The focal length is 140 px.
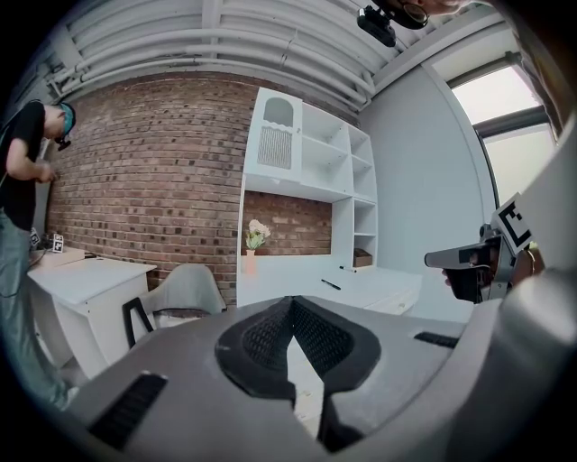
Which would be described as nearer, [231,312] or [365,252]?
[231,312]

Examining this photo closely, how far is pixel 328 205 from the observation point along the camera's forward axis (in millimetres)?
1172

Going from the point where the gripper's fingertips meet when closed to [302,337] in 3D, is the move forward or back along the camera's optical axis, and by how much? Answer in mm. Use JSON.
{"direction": "back", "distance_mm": 22}

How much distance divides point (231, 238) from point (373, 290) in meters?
0.87

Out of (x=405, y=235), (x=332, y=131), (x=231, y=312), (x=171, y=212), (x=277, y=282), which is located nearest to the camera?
(x=231, y=312)

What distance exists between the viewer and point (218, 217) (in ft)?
2.78

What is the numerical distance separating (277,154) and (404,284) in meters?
0.96

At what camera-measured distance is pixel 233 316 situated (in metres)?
0.07

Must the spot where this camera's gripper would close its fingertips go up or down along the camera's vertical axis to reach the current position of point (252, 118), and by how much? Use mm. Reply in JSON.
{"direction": "up", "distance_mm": 663}

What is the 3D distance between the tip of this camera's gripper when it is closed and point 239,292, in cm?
44.3

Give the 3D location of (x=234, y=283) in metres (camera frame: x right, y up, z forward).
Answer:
(-0.379, -0.385, 0.866)

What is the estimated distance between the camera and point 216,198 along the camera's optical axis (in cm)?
84.4

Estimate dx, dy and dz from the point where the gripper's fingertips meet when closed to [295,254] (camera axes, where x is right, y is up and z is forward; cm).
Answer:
(3.6, -15.3, 92.5)

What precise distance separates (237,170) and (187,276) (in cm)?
77.6

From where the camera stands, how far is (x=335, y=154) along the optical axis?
903 mm

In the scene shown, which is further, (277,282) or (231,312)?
(277,282)

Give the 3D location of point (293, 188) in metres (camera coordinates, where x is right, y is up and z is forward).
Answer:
(0.023, 0.242, 0.800)

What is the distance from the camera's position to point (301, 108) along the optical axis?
735 millimetres

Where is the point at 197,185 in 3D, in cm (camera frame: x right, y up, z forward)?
(-61.8, 28.9, 79.4)

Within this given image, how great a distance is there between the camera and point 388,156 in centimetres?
104.6

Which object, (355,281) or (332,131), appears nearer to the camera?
(355,281)

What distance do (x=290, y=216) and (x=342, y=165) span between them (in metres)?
0.56

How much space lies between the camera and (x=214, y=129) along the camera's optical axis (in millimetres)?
825

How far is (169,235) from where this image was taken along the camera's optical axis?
71.7cm

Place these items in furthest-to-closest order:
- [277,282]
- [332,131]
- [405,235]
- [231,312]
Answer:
[332,131]
[405,235]
[277,282]
[231,312]

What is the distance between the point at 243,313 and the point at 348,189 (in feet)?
3.22

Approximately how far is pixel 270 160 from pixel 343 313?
2.355ft
